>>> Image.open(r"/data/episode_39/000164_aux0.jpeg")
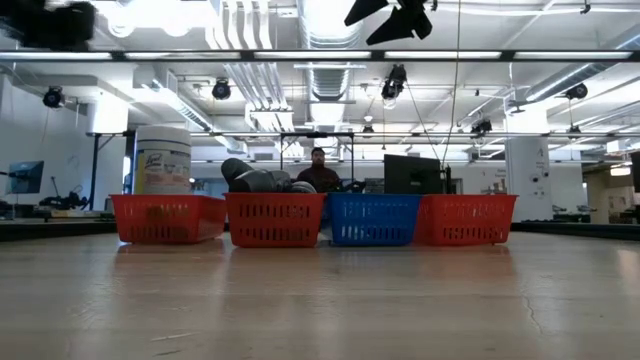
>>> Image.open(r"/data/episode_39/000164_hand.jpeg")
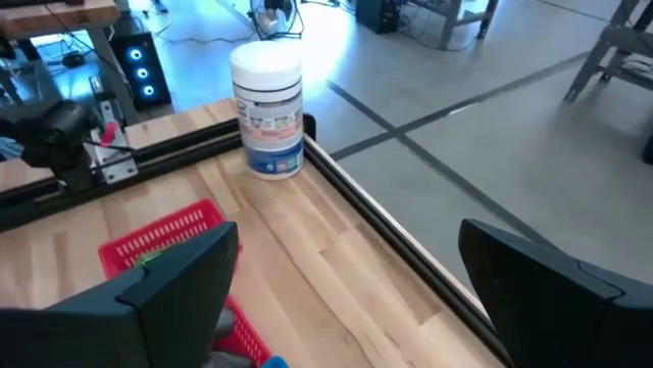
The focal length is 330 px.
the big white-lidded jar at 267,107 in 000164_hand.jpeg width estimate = 9.9 cm
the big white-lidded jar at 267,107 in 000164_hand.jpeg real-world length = 22.5 cm
